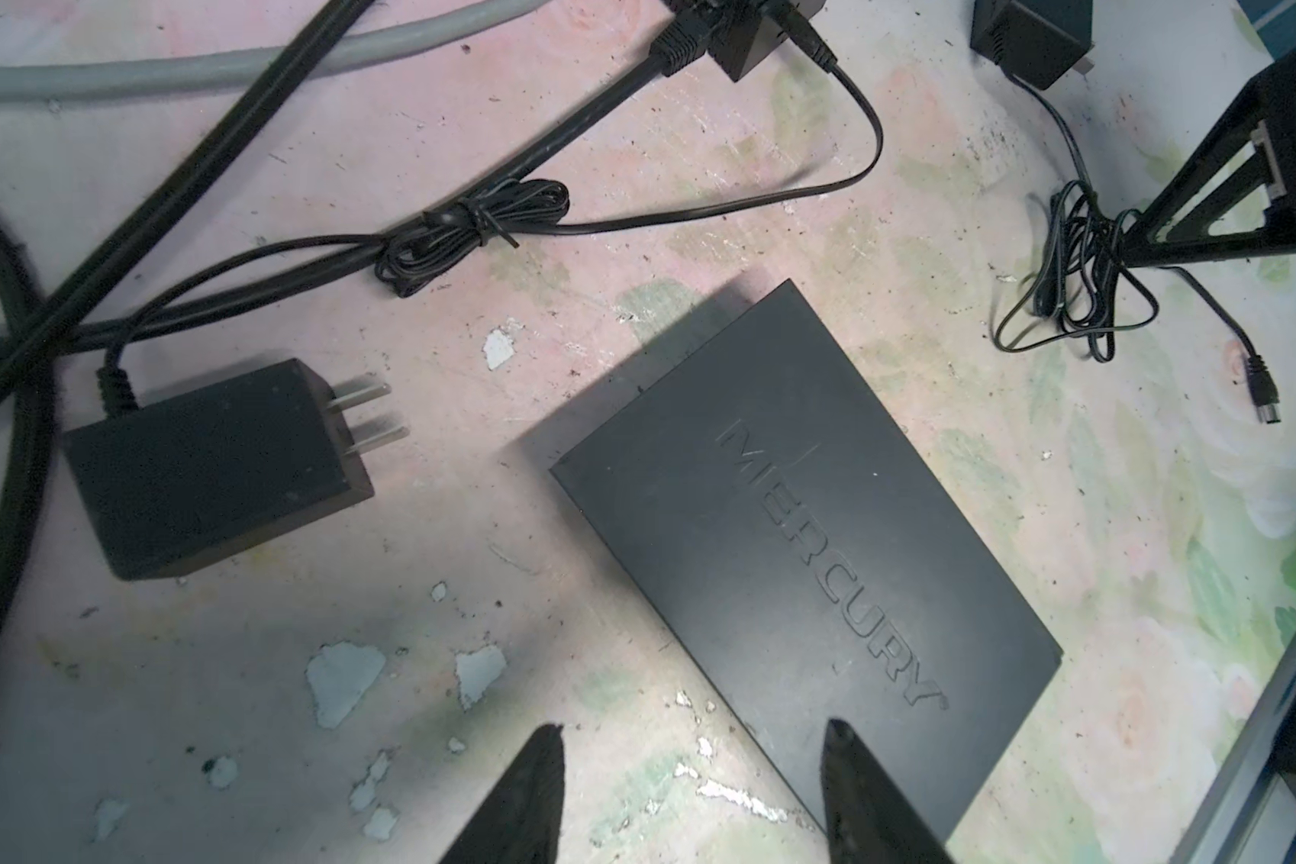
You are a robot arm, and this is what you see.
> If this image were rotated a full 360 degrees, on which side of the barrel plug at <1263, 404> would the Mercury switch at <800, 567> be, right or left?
Left.
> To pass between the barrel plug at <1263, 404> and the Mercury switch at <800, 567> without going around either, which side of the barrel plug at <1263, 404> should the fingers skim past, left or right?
Left.
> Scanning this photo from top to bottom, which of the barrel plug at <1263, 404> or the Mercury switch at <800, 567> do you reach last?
The Mercury switch.
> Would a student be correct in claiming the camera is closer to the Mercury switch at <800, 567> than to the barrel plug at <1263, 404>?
Yes.
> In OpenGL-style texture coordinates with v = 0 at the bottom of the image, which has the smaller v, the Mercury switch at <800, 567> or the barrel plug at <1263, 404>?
The Mercury switch.
